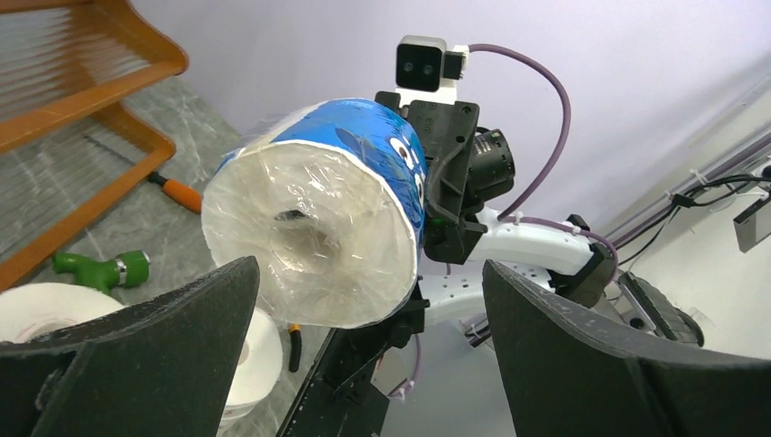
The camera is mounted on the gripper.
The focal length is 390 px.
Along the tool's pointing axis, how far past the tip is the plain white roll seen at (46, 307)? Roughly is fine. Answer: About 4 cm, forward only.
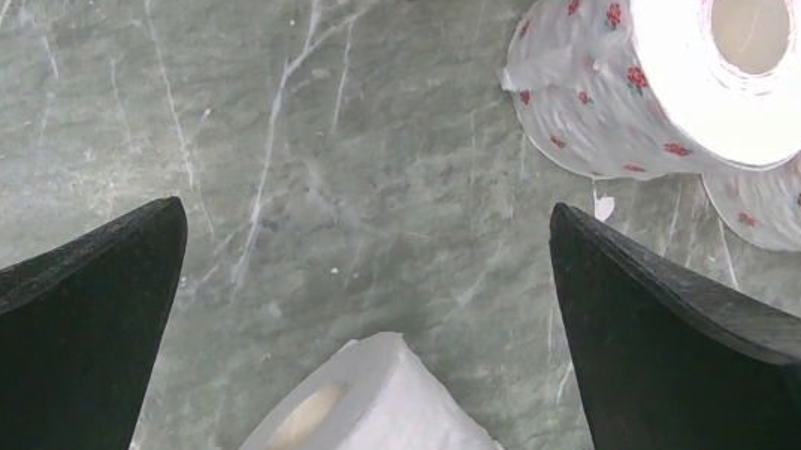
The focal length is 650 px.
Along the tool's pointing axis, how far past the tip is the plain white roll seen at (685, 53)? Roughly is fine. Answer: About 10 cm, forward only.
